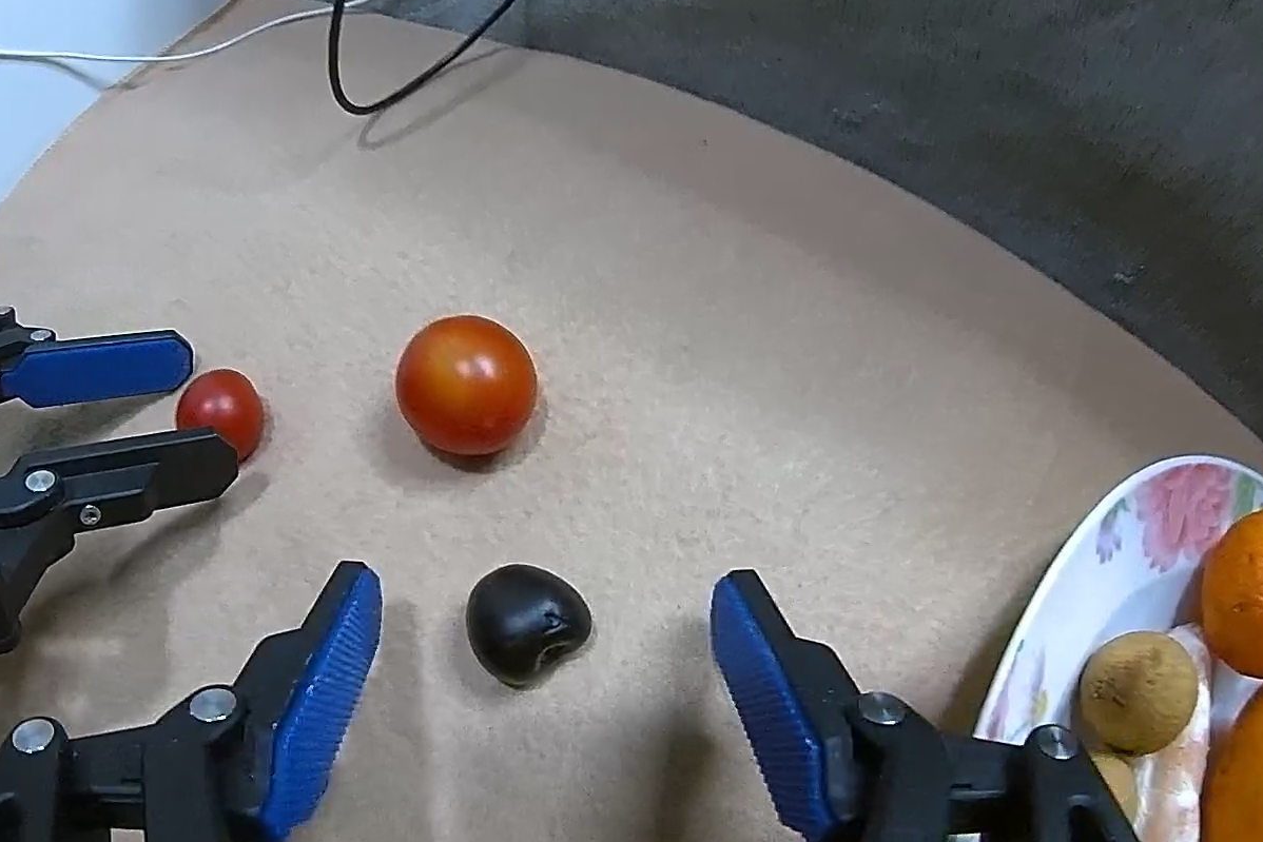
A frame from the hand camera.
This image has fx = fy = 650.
true width of the dark fruit at (526, 620):
2.2 cm.
the dark fruit at (526, 620) distance from lens:
11.6 cm.
